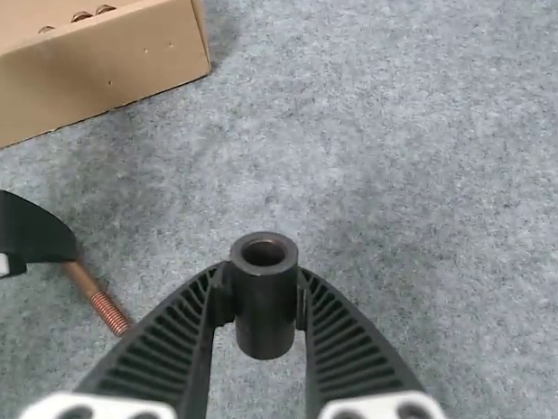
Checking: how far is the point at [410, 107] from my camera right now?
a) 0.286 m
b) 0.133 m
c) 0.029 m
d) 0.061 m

a

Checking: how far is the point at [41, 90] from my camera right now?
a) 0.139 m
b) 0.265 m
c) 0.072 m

b

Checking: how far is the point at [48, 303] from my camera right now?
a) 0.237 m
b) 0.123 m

a

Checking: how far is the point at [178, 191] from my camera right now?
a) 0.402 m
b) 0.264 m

b

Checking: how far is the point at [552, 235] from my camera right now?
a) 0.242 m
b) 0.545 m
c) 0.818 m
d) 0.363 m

a

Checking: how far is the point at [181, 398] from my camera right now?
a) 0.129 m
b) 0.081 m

b

